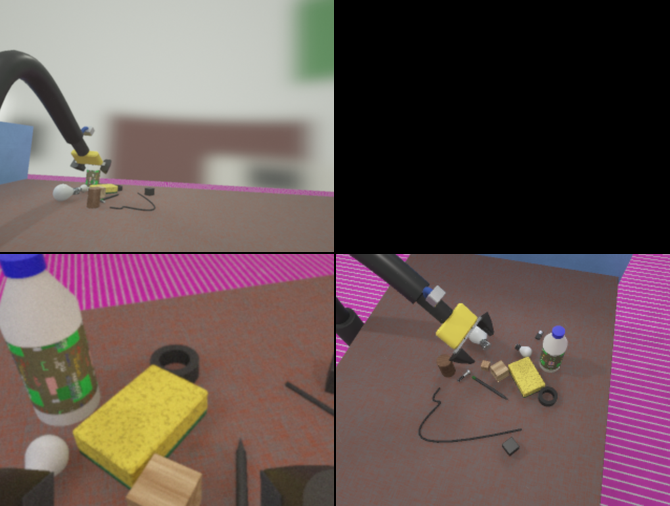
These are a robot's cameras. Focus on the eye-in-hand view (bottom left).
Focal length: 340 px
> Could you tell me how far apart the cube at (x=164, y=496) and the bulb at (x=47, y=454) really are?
0.10 m.
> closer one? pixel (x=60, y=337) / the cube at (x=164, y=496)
The cube at (x=164, y=496).
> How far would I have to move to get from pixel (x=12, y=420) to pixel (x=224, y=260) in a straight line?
1.90 m.
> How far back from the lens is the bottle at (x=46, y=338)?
0.25 m.
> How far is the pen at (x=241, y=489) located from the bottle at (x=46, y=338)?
0.18 m.
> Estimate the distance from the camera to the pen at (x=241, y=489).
0.25 m.
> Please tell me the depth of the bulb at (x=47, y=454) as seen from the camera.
0.26 m.
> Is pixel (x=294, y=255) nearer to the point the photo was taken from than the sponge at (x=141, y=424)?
No.
